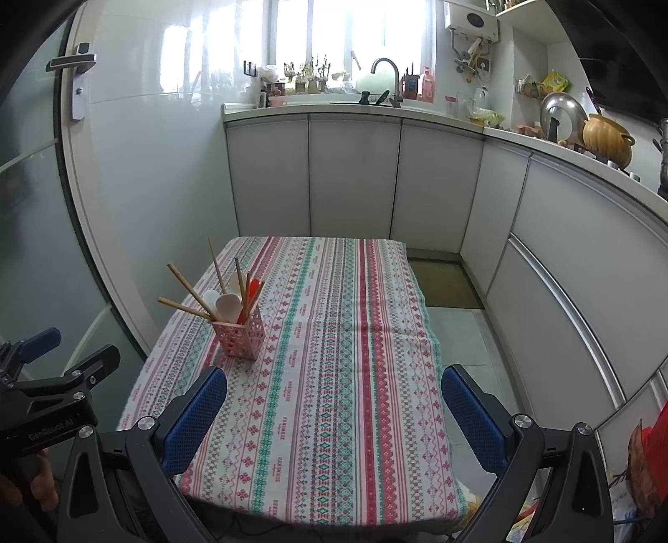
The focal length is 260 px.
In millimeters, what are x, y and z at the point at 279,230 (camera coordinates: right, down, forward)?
(-297, -330, 1309)

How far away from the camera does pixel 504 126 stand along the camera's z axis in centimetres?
100.6

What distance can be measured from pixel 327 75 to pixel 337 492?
1939 mm

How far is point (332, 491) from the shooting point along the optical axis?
292 millimetres

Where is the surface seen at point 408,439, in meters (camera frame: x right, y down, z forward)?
(0.118, 0.237, 0.357)

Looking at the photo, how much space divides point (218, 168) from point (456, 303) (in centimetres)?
126.5

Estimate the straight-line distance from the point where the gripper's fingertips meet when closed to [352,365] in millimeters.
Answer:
359

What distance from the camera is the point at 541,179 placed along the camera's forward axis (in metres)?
0.56

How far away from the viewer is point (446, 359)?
86.0 centimetres

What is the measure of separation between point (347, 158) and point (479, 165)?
643 millimetres

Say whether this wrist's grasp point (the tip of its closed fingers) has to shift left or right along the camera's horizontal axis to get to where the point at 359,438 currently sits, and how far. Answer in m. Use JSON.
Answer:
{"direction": "right", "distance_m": 0.037}

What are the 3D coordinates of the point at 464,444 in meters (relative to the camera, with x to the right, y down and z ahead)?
(0.388, 0.453, 0.603)

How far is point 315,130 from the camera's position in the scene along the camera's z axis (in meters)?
0.97

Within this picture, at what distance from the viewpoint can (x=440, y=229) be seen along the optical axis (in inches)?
48.54

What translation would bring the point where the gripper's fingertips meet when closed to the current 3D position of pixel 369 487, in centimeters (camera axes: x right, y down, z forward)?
(4.9, 24.8, 16.9)

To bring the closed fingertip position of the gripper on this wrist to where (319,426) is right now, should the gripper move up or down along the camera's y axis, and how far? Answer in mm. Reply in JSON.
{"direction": "down", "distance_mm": 179}

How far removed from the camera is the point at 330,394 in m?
0.42

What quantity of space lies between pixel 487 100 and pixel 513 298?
1247 millimetres

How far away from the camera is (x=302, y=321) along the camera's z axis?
0.56 metres

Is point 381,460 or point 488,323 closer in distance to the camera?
point 381,460

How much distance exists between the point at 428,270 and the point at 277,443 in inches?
46.66

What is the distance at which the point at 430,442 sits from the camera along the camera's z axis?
1.141 ft

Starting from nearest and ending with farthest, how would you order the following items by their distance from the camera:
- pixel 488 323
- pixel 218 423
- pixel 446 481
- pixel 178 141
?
pixel 446 481 < pixel 218 423 < pixel 178 141 < pixel 488 323

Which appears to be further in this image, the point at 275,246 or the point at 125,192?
the point at 275,246

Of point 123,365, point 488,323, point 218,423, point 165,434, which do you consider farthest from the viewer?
point 488,323

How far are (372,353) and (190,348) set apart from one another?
383mm

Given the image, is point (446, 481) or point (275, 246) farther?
point (275, 246)
